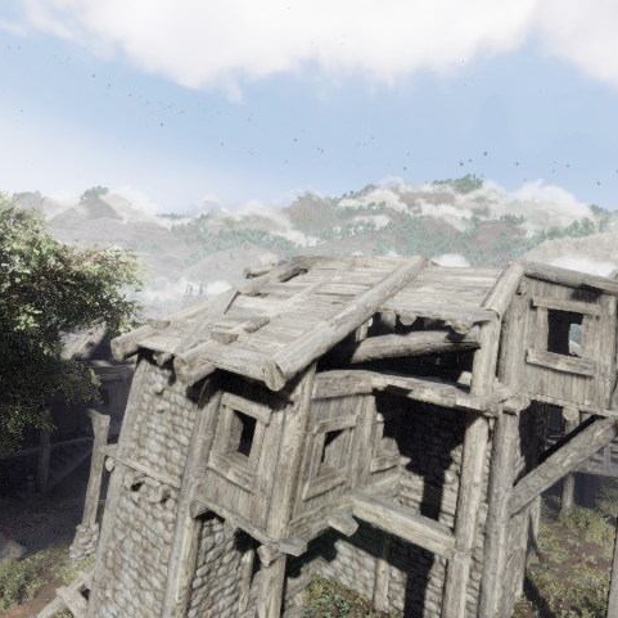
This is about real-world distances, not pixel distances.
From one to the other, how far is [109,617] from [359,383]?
7.85 m

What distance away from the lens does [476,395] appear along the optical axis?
7.82 meters

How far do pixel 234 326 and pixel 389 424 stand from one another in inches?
186

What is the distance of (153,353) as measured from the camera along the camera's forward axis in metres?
9.47

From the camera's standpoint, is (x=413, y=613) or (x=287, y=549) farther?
(x=413, y=613)

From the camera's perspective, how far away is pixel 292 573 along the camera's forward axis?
11.3 m

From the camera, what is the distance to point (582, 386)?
8715 mm

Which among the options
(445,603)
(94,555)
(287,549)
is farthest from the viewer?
(94,555)

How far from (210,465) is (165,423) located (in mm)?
1733

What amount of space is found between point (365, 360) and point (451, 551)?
4.05 m

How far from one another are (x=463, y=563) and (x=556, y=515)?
37.8ft

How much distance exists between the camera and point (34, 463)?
20591 millimetres

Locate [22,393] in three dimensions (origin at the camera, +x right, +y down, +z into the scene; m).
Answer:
(-8.35, 2.52, 12.24)

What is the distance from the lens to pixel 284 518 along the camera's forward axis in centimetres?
727

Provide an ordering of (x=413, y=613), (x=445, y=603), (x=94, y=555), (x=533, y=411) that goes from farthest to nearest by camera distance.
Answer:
(x=94, y=555) > (x=533, y=411) > (x=413, y=613) > (x=445, y=603)

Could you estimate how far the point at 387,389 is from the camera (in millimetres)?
8876

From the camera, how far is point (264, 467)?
7.64 m

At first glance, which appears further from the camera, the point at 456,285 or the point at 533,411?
the point at 533,411

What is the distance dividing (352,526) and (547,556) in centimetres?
949

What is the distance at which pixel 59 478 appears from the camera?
1947 centimetres

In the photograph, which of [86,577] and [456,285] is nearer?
[456,285]

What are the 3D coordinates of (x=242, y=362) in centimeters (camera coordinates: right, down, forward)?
(-121, 102, 755)

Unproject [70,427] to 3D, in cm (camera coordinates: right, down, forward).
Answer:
(-1250, 628, 2189)
